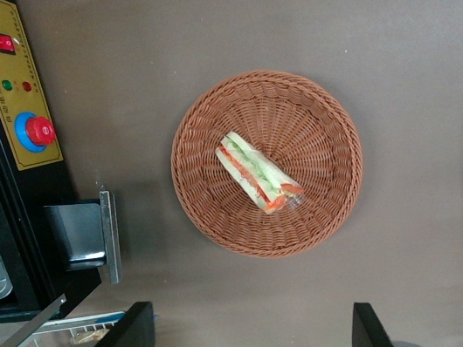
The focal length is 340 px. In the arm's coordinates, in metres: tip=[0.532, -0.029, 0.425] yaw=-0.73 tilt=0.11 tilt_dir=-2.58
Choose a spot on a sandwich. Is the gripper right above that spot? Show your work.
Sandwich: at (258, 173)
Where the gripper would land: (278, 173)
Gap right in the picture ≈ -0.028 m
Gap up in the picture ≈ 0.000 m
Picture right, in the arm's axes = (cos(yaw), sin(yaw)) = (cos(-0.73), sin(-0.73)) = (0.745, -0.667)
Picture up, in the arm's axes = (-sin(yaw), cos(yaw)) = (0.667, 0.745)
Move = gap right * picture right + gap up * picture up = -0.028 * (0.745, -0.667) + 0.000 * (0.667, 0.745) = (-0.021, 0.019) m
Goal = tip + move = (0.532, -0.029) + (-0.021, 0.019) = (0.511, -0.010) m
Length of the move = sqrt((-0.021)^2 + 0.019^2) = 0.028 m
Lined up (within 0.02 m)? 0.028 >= 0.02, so no
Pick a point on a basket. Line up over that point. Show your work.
Basket: at (322, 134)
Where the gripper would land: (278, 173)
Gap right in the picture ≈ 0.069 m
Gap up in the picture ≈ 0.047 m
Picture right, in the arm's axes = (cos(yaw), sin(yaw)) = (cos(-0.73), sin(-0.73)) = (0.745, -0.667)
Picture up, in the arm's axes = (-sin(yaw), cos(yaw)) = (0.667, 0.745)
Move = gap right * picture right + gap up * picture up = 0.069 * (0.745, -0.667) + 0.047 * (0.667, 0.745) = (0.083, -0.011) m
Goal = tip + move = (0.532, -0.029) + (0.083, -0.011) = (0.615, -0.040) m
Length of the move = sqrt(0.083^2 + (-0.011)^2) = 0.084 m
Already lined up (within 0.02 m)? 0.084 >= 0.02, so no
